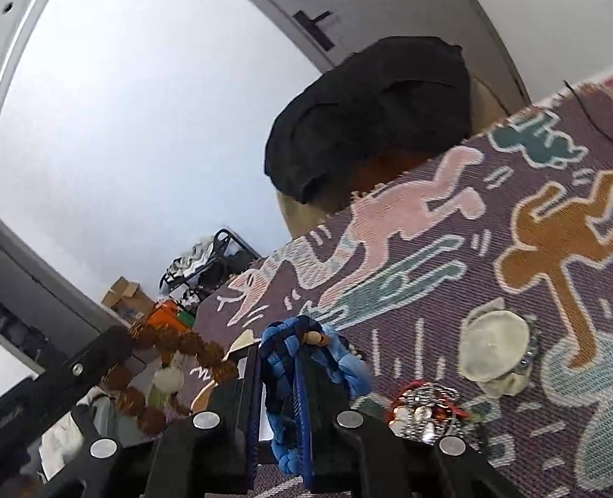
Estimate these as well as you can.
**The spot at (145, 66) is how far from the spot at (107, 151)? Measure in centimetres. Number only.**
61.8

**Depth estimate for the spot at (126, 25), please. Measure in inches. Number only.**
50.5

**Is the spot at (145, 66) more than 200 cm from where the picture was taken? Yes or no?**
no

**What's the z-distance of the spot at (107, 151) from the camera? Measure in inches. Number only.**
68.8

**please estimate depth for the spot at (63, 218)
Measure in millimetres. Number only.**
2060

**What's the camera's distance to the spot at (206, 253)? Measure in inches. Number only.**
76.9

